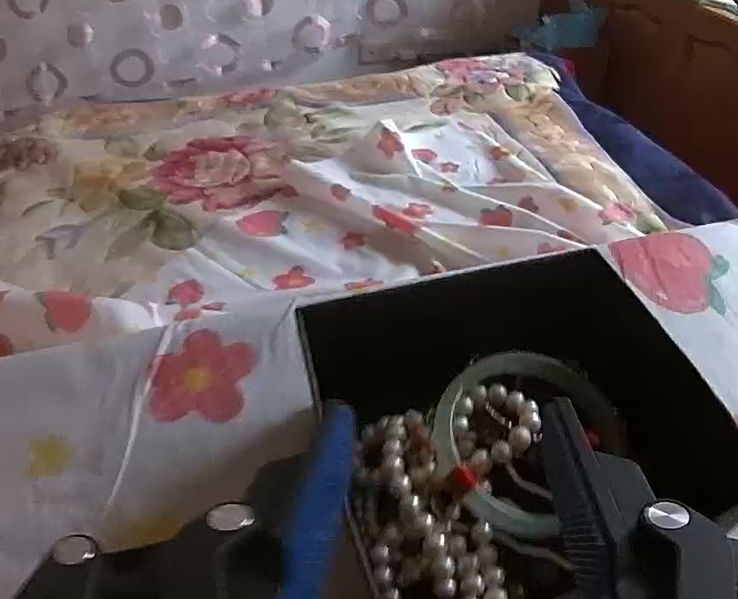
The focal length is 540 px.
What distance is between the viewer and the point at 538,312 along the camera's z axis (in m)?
0.219

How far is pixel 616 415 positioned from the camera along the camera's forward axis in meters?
0.185

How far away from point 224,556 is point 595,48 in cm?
189.3

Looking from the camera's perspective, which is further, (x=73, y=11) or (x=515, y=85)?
(x=73, y=11)

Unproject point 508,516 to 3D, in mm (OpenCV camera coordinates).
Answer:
(43, 70, 159)

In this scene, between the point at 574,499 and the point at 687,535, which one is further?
the point at 574,499

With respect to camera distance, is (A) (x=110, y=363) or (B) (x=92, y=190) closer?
(A) (x=110, y=363)

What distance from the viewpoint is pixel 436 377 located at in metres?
0.221

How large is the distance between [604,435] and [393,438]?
78 mm

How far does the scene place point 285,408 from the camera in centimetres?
23.1

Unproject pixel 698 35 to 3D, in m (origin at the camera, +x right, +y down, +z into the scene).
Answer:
(0.918, -0.759, 1.205)

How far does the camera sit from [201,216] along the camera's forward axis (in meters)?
0.801

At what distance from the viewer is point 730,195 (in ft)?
4.157

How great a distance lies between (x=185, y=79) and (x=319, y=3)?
537mm

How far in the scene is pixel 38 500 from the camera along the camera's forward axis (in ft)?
0.637

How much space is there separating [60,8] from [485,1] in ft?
5.070

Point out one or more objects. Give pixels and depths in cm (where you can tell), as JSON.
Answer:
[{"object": "black box", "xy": [452, 326], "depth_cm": 21.2}, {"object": "floral-quilted bed", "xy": [273, 179], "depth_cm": 88.1}, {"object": "green bangle", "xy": [507, 441]}]

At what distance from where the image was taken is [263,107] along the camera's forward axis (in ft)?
3.658
